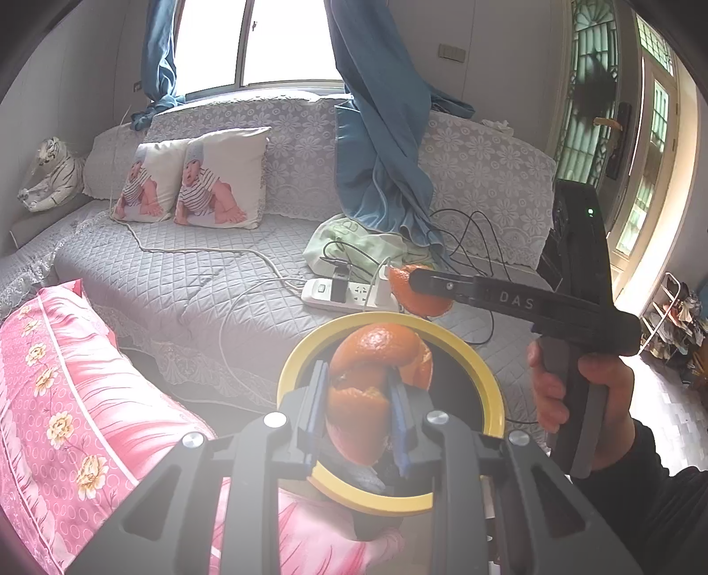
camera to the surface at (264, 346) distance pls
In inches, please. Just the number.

19.4

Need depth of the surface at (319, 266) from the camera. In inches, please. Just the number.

24.5

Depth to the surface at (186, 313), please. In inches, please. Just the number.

20.1

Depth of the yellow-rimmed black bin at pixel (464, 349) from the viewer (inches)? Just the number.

14.1

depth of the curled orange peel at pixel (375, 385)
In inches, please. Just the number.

3.9

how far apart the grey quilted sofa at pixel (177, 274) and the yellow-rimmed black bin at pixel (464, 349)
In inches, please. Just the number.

25.7

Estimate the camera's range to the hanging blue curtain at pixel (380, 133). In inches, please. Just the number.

27.9

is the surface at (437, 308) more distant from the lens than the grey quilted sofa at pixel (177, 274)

nope

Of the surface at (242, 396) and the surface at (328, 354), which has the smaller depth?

surface at (328, 354)

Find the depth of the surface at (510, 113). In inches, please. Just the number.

33.7

